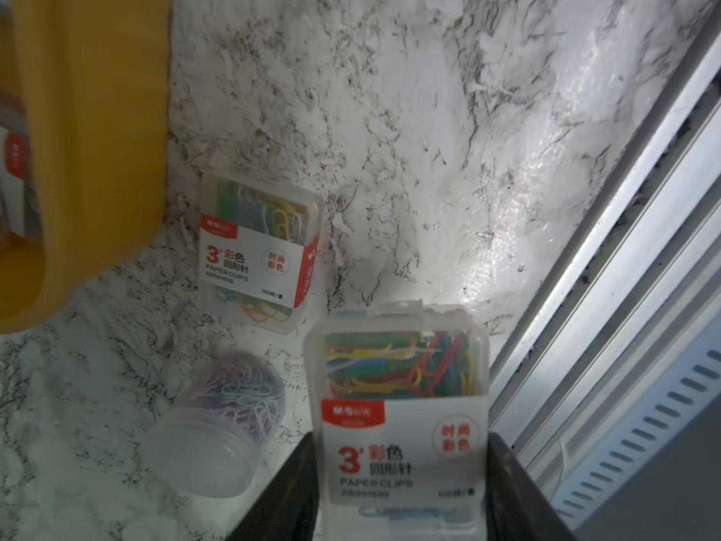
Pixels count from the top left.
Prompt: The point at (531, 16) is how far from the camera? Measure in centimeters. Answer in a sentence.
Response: The point at (531, 16) sits about 11.5 centimeters away.

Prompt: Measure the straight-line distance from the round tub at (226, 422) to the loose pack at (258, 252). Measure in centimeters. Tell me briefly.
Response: approx 9.4 centimeters

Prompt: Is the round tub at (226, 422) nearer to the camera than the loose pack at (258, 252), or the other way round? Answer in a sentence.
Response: The loose pack is closer to the camera.

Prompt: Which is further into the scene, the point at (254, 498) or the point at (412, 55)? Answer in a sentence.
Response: I think the point at (254, 498).

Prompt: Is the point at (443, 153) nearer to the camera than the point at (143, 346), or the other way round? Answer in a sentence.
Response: The point at (443, 153) is closest.

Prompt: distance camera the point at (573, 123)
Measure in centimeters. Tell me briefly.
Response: 12.5 centimeters from the camera.

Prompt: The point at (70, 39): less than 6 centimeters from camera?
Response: no

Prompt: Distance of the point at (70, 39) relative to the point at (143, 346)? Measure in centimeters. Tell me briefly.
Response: Straight line: 16.4 centimeters.

